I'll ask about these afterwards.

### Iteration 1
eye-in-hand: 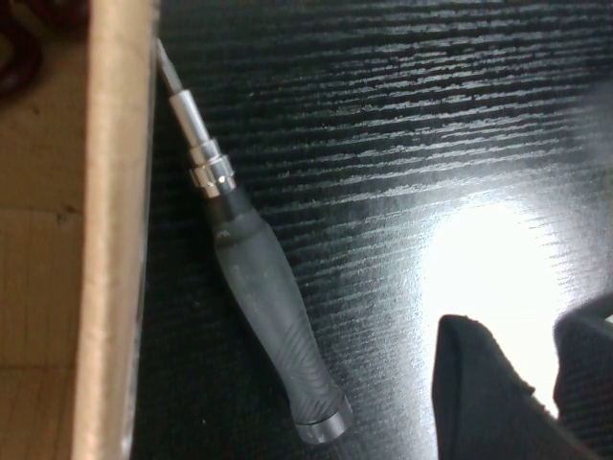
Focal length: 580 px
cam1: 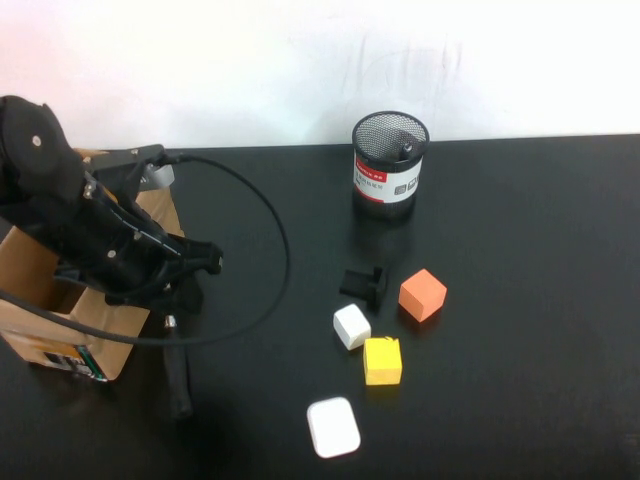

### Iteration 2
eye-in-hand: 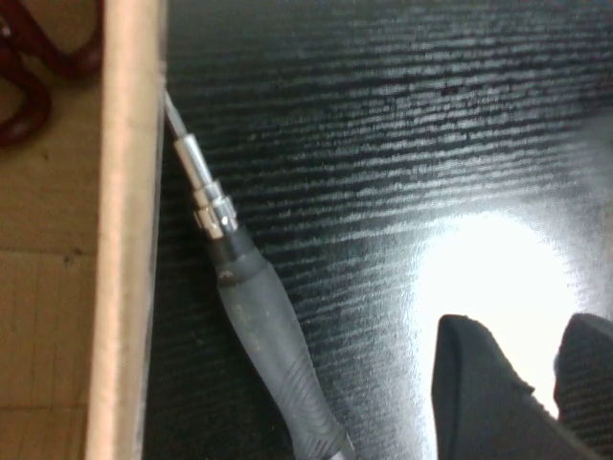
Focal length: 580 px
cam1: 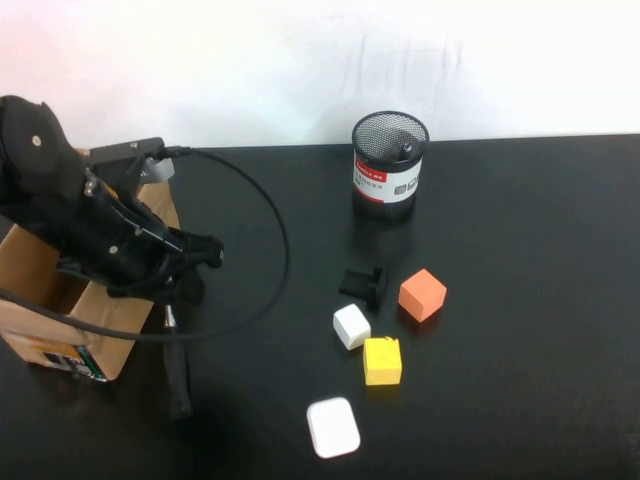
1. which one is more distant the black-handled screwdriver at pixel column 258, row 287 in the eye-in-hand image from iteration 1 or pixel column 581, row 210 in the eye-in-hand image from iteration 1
Pixel column 581, row 210 in the eye-in-hand image from iteration 1 lies farther out.
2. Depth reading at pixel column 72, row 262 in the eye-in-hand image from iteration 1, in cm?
Maybe 19.0 cm.
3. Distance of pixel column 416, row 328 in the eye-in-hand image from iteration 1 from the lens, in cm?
Looks like 23.2 cm.
